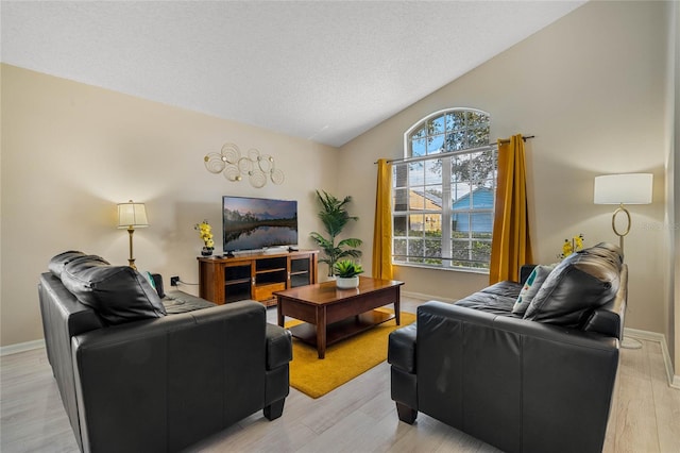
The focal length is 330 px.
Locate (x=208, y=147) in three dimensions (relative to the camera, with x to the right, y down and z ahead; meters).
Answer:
(-1.65, -1.00, 4.09)

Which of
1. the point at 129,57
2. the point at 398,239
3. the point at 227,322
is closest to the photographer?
the point at 227,322

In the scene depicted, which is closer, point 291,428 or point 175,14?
point 291,428

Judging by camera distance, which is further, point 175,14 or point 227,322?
point 175,14

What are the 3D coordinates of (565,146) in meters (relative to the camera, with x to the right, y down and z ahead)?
(2.46, -0.87, 3.55)

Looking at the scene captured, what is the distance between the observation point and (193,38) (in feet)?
9.20

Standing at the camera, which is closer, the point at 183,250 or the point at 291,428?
the point at 291,428

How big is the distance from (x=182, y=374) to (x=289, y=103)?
11.3 ft

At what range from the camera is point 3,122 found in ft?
9.04

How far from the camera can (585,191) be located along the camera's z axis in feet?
11.3

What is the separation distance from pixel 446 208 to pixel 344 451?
3575 mm

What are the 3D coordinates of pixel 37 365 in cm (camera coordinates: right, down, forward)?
(-238, 109, 256)

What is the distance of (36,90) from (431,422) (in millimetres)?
4079

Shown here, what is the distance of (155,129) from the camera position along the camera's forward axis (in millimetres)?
3629

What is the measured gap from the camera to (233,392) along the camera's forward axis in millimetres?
1613

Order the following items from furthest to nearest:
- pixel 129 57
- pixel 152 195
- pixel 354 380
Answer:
pixel 152 195 > pixel 129 57 > pixel 354 380

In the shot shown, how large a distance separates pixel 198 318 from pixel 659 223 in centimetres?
398

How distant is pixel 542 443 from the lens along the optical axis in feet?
4.39

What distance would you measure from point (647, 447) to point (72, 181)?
457 centimetres

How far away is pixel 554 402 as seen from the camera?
4.27 ft

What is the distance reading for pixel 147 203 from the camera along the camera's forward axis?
3.59m

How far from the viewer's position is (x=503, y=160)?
3895mm

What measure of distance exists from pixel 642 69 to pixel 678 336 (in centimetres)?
253
